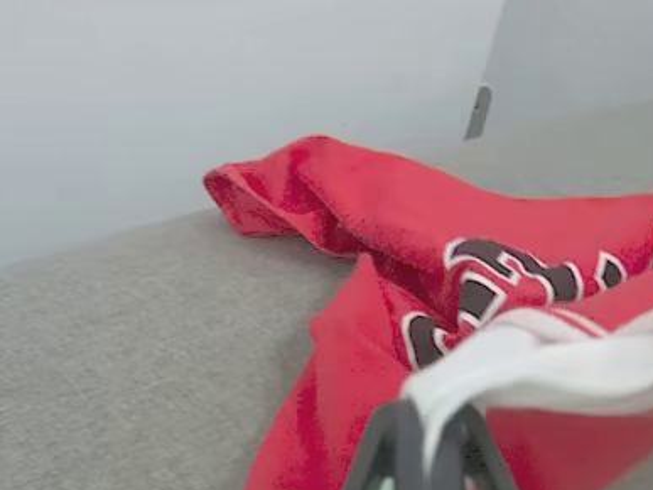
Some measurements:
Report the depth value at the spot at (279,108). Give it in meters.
0.566m
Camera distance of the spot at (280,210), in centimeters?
40.5cm
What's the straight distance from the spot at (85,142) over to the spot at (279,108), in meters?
0.131m
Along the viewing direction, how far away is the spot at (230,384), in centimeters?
34.3cm
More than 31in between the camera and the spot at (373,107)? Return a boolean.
False
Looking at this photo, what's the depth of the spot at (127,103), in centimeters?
49.7cm
